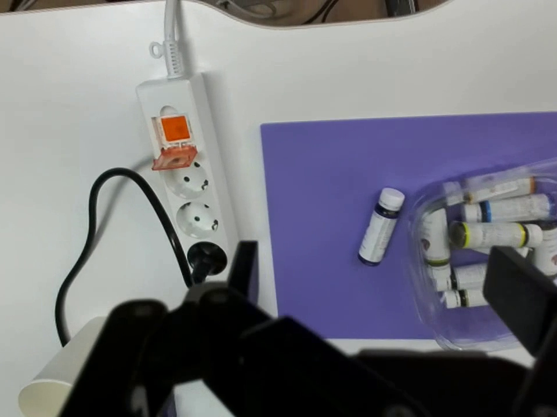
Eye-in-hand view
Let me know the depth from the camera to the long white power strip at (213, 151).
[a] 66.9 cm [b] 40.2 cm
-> b
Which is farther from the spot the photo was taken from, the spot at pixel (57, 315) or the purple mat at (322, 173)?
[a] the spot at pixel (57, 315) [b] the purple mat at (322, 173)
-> a
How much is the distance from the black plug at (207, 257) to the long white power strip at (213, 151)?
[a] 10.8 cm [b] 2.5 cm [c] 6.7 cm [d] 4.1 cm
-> a
